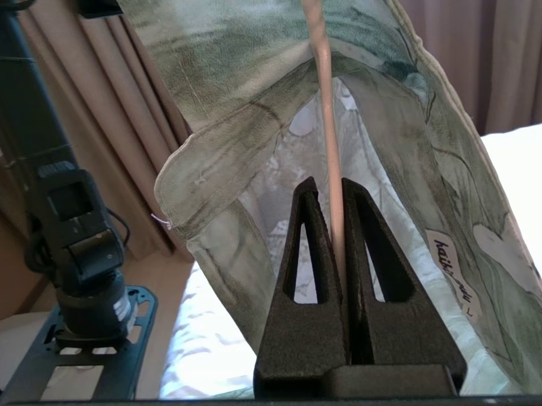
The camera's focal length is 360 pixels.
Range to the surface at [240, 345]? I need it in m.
0.518 m
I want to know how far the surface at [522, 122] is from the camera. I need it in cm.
134.9 cm
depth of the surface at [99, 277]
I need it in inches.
19.5 in
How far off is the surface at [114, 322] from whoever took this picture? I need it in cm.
53.2 cm
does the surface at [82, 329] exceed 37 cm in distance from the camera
yes
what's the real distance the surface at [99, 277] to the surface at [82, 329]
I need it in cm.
8.9 cm
